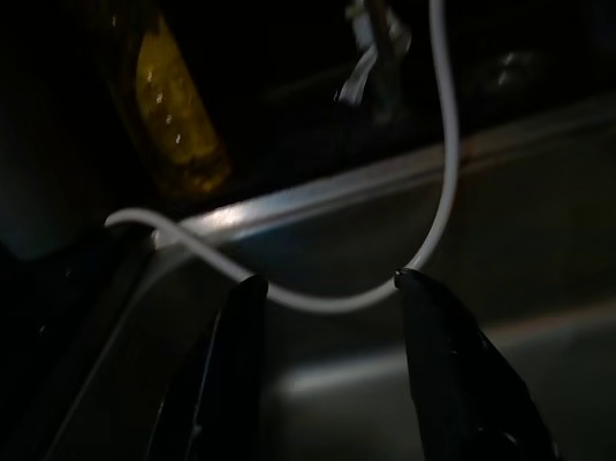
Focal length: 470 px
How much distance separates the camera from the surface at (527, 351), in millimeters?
428 millimeters
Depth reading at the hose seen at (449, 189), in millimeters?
375 millimeters
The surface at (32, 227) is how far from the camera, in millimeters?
405 millimeters
